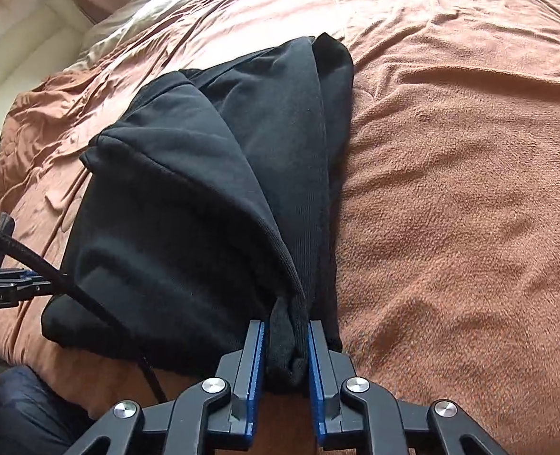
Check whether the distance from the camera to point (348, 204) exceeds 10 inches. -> nope
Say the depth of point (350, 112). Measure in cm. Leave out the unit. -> 22.0
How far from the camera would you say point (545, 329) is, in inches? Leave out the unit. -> 4.0
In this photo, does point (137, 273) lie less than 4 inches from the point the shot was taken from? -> nope
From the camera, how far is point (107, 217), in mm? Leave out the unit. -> 211
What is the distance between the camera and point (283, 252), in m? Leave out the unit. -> 0.147
